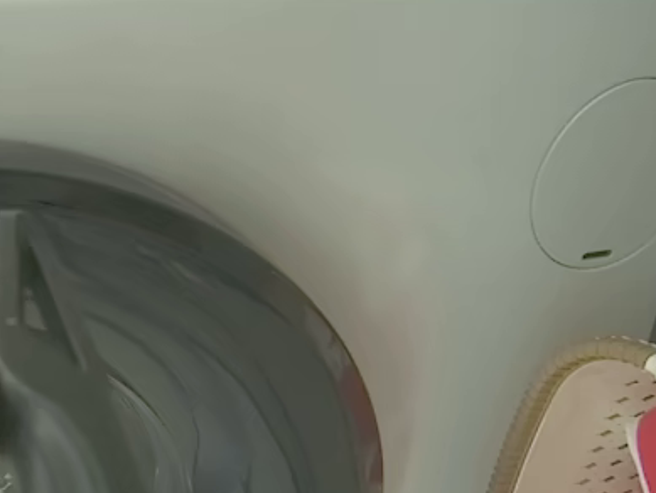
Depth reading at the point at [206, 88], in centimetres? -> 40.3 centimetres
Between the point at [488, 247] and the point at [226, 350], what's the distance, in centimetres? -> 16.3 centimetres
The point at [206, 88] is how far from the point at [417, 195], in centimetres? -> 13.5 centimetres
